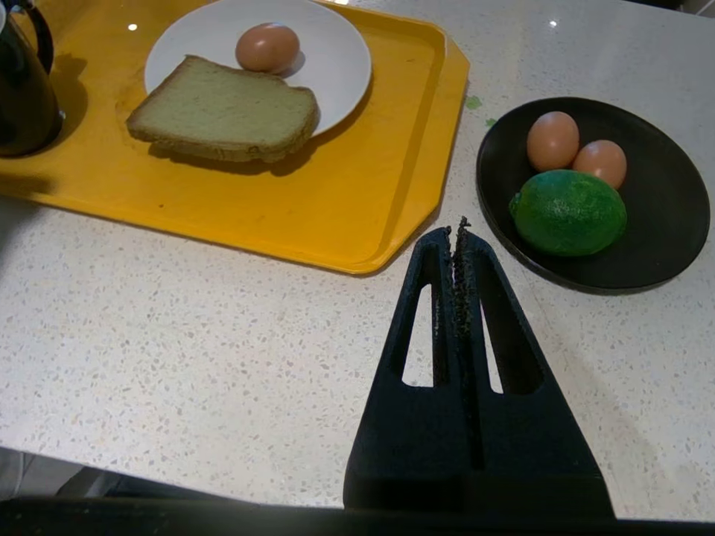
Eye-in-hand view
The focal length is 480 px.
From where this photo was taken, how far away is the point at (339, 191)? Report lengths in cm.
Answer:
About 40.8 centimetres
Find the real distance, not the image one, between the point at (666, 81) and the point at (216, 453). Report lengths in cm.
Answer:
About 53.8 centimetres
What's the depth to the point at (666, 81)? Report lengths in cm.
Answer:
About 46.8 centimetres
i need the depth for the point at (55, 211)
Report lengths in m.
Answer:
About 0.406 metres
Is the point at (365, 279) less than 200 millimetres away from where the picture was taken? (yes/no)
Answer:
No
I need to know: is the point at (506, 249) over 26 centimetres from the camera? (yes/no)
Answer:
Yes
